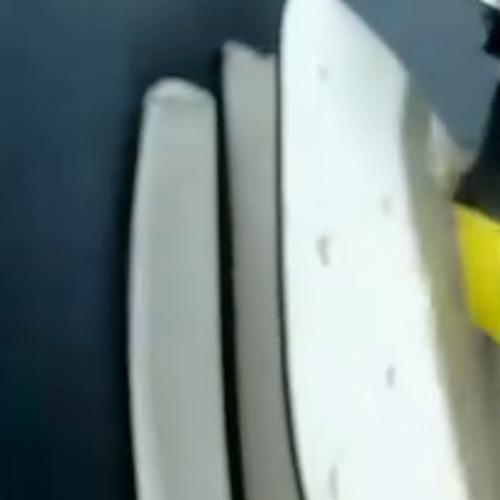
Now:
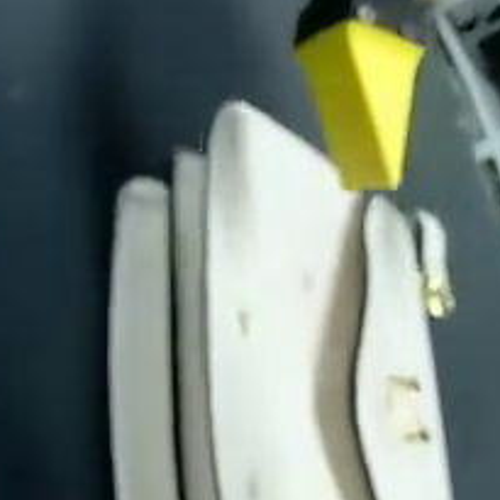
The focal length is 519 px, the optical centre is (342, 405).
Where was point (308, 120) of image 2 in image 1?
hidden
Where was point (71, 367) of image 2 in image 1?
[81, 297]
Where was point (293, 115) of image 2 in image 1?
hidden
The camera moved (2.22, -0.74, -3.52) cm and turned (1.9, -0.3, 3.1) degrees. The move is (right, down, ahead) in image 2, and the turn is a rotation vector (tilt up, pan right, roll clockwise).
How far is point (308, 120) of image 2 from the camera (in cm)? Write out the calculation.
Match in image 1: hidden, so can't triangulate
Estimated depth ~ 28.0 cm
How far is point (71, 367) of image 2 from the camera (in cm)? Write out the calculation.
Match in image 1: (81, 297)
Lens distortion: too large to triangulate
Estimated depth ~ 15.5 cm
